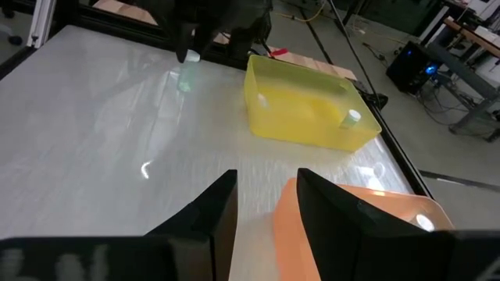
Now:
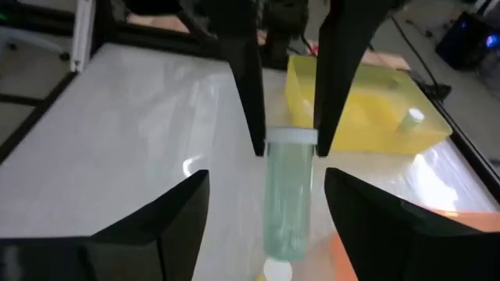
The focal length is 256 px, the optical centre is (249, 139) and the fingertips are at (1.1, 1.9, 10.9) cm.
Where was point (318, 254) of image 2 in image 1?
[260, 225]
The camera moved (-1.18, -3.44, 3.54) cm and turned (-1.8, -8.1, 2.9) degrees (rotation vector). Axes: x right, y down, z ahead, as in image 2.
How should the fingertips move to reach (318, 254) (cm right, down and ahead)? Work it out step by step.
Match in image 1: (260, 225)
Lens distortion: small
Corrected for the turn = (260, 225) rotated by (1.8, 8.1, -2.9) degrees = (301, 216)
Shift in y = 216 - 254 = -38 px
Pixels from centre = 216 - 139 = 77 px
Depth = (focal length * move down - pixels from centre * move ahead) / shift = (256 * (-3.44) - 77 * 3.54) / (-38) = (-880.64 - 272.58) / (-38) = -1153.22 / (-38) = 30.3 cm
Right of the camera ≈ 8.3 cm
Down from the camera ≈ 13.7 cm
From the fingertips = (right, down, depth) - fingertips = (8.3, 13.7, 30.3) - (1.1, 1.9, 10.9) = (7.2, 11.8, 19.4) cm
Between the fingers? no
